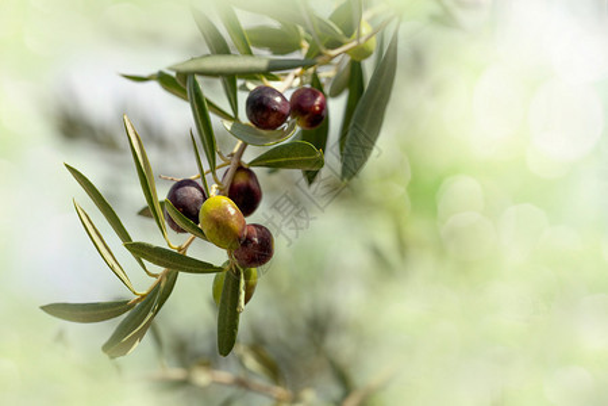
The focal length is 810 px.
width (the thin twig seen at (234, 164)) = 3 mm
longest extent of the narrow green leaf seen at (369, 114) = 64 mm
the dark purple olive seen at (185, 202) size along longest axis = 18 mm
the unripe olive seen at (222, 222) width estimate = 18 mm
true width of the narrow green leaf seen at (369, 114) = 11 mm
